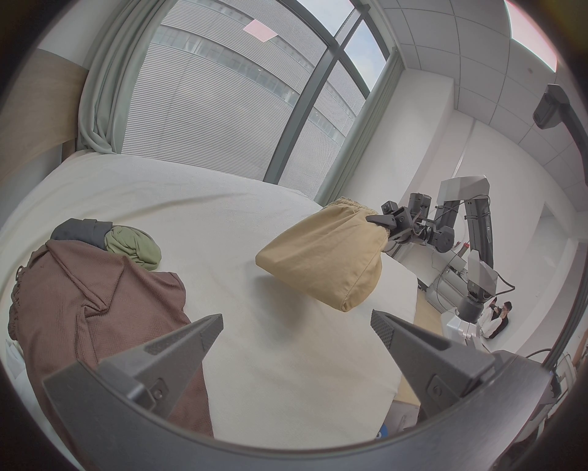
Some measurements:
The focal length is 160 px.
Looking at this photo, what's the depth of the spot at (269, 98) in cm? 109.2
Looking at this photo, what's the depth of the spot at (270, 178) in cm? 153.9
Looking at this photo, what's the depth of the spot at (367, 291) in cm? 20.7
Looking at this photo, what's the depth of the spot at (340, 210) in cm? 31.7
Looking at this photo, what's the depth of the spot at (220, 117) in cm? 96.8
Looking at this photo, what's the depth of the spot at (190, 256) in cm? 32.3
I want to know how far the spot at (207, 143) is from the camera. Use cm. 102.6
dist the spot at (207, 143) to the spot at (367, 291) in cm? 137.4
